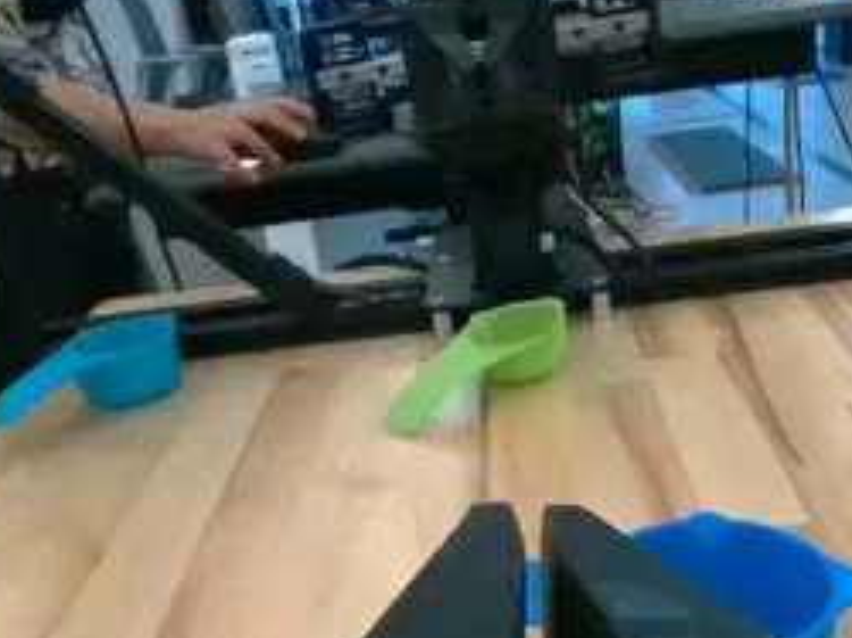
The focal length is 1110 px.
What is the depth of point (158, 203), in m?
0.738
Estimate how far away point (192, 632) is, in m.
0.450
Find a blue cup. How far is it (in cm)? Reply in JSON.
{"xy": [758, 564], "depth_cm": 36.9}
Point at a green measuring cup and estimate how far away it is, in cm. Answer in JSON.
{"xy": [506, 349], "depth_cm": 62.8}
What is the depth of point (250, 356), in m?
0.765
